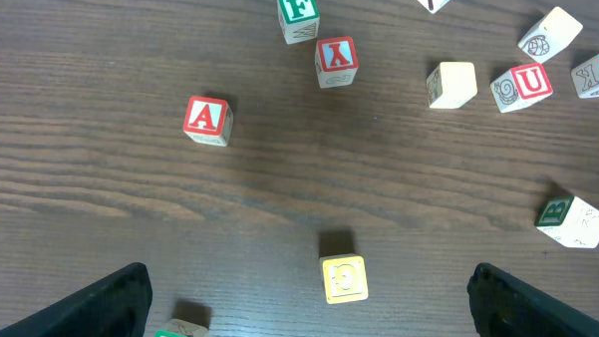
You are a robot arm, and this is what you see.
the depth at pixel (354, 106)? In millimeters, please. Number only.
289
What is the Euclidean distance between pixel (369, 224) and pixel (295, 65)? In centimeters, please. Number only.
15.6
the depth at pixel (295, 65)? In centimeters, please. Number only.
29.5
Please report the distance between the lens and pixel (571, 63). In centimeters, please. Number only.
30.5
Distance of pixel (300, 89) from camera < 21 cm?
no
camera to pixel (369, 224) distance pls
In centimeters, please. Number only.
26.9
